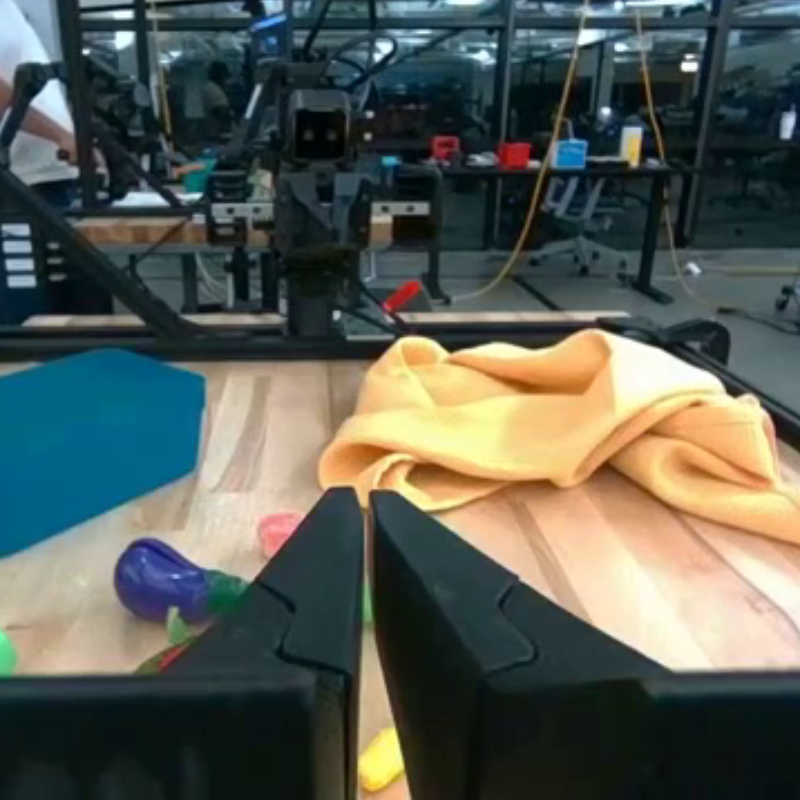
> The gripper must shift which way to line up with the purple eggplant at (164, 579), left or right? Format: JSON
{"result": "left"}
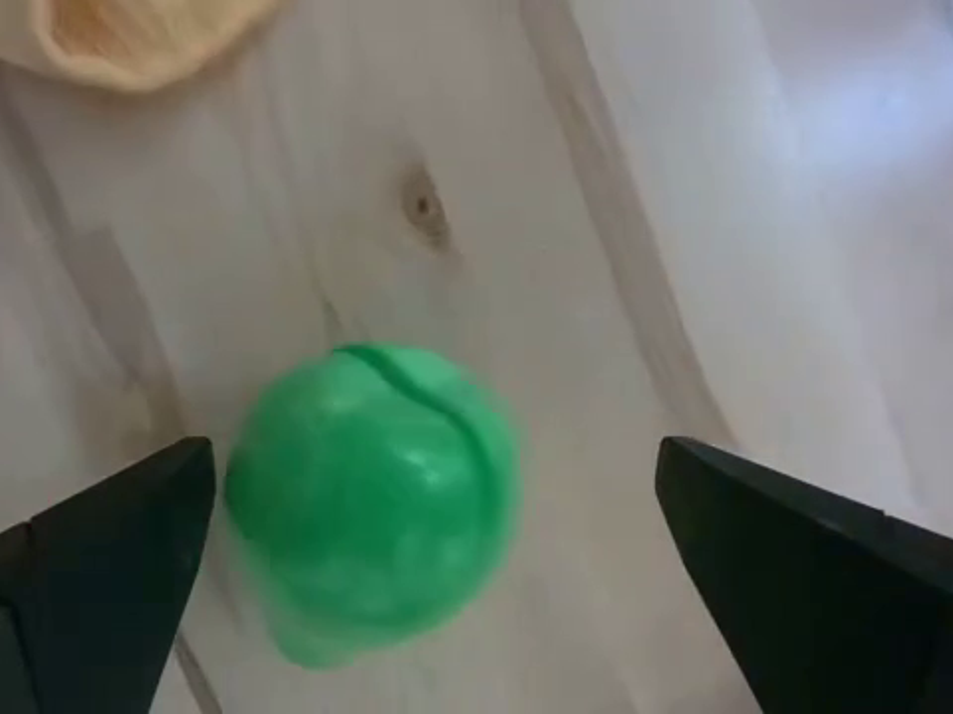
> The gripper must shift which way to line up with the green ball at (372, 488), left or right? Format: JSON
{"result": "left"}
